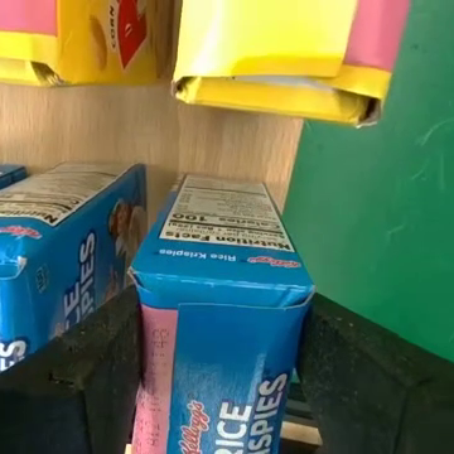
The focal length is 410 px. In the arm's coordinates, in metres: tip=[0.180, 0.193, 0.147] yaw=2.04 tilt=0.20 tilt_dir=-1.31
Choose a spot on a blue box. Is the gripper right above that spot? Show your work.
Blue box: at (216, 290)
Spot straight below the gripper: (217, 301)
Error right in the image ≈ 0.002 m
Error up in the image ≈ 0.013 m
Image right, in the arm's axes = (cos(yaw), sin(yaw)) = (cos(2.04), sin(2.04)) = (-0.452, 0.892)
Image up, in the arm's axes = (-sin(yaw), cos(yaw)) = (-0.892, -0.452)
Move = error right * image right + error up * image up = 0.002 * (-0.452, 0.892) + 0.013 * (-0.892, -0.452) = (-0.013, -0.004) m
Target = tip + move = (0.180, 0.193) + (-0.013, -0.004) = (0.167, 0.189) m
Distance to move = sqrt((-0.013)^2 + (-0.004)^2) = 0.014 m
Lined up (within 0.02 m)? 0.014 < 0.02, so yes
